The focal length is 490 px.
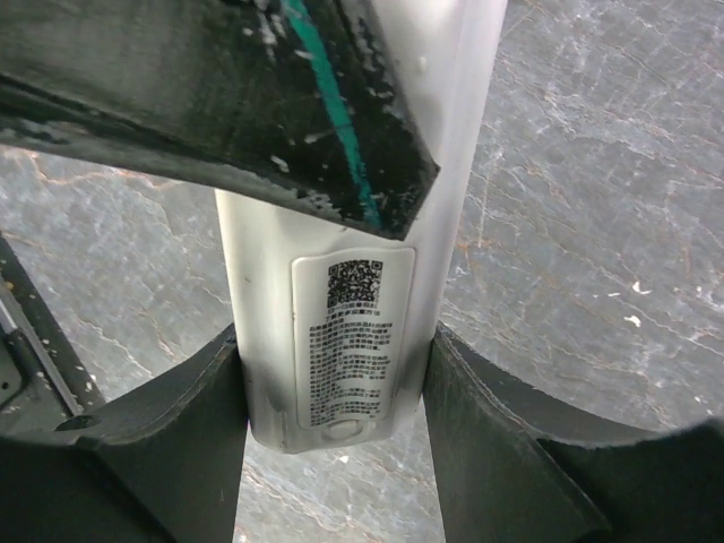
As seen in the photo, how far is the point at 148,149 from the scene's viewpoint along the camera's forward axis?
0.060 m

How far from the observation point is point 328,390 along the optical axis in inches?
4.62

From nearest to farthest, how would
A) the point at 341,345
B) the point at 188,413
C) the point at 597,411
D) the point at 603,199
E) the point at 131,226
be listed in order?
the point at 188,413 < the point at 341,345 < the point at 597,411 < the point at 603,199 < the point at 131,226

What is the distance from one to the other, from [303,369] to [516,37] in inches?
16.10

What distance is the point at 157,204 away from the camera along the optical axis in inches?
16.44

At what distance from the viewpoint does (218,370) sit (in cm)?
10.2

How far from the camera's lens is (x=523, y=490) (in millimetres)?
66

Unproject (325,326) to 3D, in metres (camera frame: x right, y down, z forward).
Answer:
(-0.008, 0.012, 0.105)

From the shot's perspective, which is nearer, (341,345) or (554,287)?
(341,345)

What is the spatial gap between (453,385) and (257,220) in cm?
5.4

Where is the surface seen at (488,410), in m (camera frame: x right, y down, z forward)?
(0.021, 0.023, 0.082)

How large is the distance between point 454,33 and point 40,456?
74 millimetres

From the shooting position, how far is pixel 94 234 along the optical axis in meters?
0.417

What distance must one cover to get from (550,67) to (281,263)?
40.0 cm

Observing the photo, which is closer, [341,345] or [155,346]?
[341,345]

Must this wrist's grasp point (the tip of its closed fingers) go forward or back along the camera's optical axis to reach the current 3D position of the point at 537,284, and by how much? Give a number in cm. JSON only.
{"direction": "forward", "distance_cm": 22.3}

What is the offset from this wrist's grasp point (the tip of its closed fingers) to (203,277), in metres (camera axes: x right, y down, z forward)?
(-0.123, -0.012, 0.249)

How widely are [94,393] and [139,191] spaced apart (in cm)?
17.5

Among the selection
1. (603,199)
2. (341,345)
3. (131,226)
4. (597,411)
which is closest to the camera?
(341,345)

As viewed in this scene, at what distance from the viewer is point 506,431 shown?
0.237ft

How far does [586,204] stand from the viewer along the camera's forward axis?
15.08 inches

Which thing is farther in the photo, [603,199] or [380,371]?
[603,199]

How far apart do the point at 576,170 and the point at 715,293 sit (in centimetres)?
13.2

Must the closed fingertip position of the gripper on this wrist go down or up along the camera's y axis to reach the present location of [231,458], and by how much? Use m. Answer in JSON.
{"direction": "down", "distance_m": 0.026}

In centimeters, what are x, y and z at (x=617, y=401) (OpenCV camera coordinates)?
(17.9, 9.1, 34.9)

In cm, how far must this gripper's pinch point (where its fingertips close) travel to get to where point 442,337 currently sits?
3.8

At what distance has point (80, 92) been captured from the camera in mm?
56
